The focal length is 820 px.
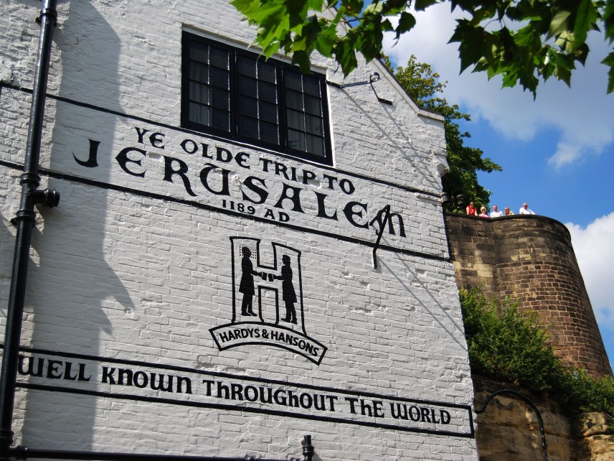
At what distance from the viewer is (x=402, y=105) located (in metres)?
12.4

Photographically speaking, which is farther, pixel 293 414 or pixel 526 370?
pixel 526 370

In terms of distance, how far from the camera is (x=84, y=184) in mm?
9217

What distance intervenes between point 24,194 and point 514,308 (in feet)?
35.6

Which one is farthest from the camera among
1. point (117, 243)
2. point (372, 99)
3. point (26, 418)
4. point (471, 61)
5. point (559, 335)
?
point (559, 335)

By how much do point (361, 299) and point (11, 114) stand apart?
4726 mm

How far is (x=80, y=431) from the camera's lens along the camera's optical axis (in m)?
7.94

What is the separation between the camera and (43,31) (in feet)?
31.0

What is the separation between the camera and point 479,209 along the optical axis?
1073 inches

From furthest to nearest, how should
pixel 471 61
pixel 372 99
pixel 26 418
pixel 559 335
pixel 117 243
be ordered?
pixel 559 335 → pixel 372 99 → pixel 117 243 → pixel 26 418 → pixel 471 61

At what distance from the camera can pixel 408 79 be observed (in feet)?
90.9

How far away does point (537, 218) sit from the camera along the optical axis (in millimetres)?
22263

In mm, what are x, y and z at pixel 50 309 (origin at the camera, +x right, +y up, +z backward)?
(-2621, -803, -8341)

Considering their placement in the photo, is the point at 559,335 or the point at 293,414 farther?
the point at 559,335

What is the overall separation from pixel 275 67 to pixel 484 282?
11496 mm

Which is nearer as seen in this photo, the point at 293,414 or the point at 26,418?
the point at 26,418

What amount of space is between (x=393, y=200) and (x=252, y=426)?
4120 mm

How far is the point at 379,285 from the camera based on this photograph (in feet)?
34.9

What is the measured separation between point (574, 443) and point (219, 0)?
9.37 meters

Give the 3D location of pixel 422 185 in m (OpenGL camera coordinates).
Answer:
(1.69, 0.65, -11.91)

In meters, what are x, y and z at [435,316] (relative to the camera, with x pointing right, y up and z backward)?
(1.70, -1.14, -10.88)

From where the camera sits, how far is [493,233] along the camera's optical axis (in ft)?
72.6

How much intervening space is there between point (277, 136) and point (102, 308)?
365 cm
